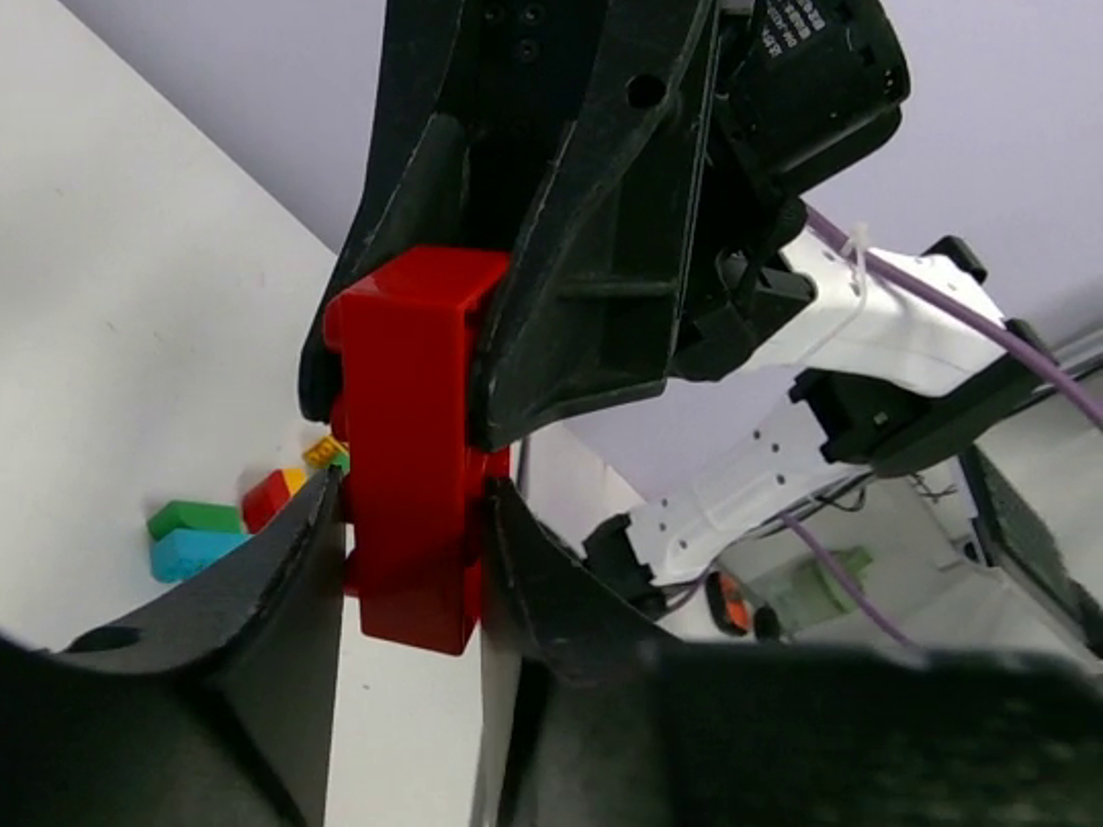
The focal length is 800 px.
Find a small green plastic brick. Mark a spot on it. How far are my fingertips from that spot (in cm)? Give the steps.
Where the fingertips would meet: at (413, 487), depth ≈ 14.9 cm
Small green plastic brick: at (213, 518), depth ≈ 50.2 cm
Ahead = object depth - fingertip depth = 50.2 - 14.9 = 35.3 cm
Right of the fingertips ≈ -13.9 cm
Down from the fingertips ≈ 6.2 cm
Distance = √(ahead² + right² + down²) = √(35.3² + (-13.9)² + 6.2²) = 38.4 cm
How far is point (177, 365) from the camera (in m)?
0.592
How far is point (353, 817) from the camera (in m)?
0.494
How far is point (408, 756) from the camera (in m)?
0.551
